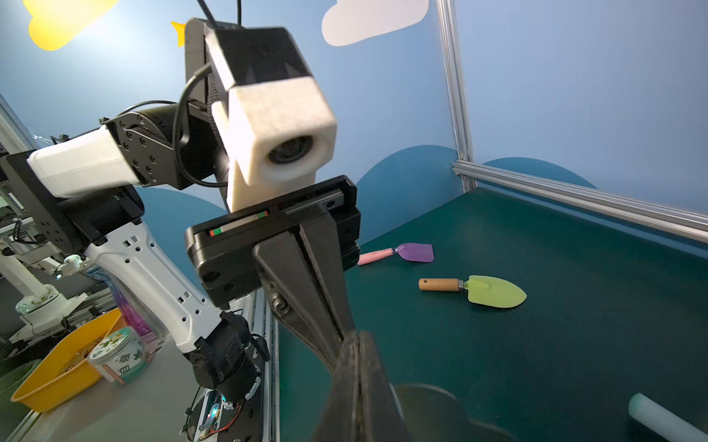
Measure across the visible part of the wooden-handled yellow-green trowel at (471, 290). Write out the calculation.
Physical size ≈ 5.3 cm
Edges: (470, 301), (475, 275)
Size in pixels = √((475 - 470)² + (301 - 275)²) = 26 px
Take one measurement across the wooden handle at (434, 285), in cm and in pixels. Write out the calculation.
Physical size ≈ 7.7 cm
Edges: (419, 285), (458, 285)
Size in pixels = 458 - 419 = 39 px
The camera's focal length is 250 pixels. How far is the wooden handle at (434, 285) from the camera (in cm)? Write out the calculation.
Distance = focal length · physical size / size in pixels = 250 · 7.7 / 39 = 49.4 cm
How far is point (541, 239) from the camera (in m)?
0.549
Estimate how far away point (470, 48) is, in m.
0.685
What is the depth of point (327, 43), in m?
0.639
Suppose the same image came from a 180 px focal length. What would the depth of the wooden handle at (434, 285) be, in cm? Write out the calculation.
Distance = focal length · physical size / size in pixels = 180 · 7.7 / 39 = 35.5 cm
